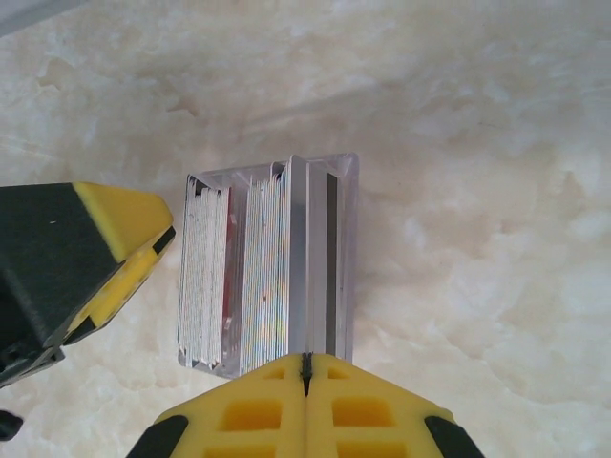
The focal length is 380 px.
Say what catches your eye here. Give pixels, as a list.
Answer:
- clear tray (347, 181)

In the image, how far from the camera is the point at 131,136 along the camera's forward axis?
28.7cm

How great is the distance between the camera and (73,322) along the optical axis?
0.138 metres

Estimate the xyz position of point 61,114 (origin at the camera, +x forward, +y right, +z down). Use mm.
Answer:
(321, -211, -103)

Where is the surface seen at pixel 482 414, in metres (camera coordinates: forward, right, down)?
(0.183, 0.087, 0.089)

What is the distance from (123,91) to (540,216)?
30.0 centimetres

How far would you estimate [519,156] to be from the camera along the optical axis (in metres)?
0.185

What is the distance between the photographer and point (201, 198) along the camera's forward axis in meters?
0.184

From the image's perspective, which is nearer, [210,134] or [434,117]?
[434,117]

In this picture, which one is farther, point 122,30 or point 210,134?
point 122,30

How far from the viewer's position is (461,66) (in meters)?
0.199

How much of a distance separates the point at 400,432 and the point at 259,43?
0.251 m

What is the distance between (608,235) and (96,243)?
0.713 ft

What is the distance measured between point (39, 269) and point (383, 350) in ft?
0.531

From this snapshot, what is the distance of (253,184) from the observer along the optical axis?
17.0cm

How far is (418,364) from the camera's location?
19.6cm

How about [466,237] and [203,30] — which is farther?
[203,30]

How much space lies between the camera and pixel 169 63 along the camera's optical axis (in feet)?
0.911
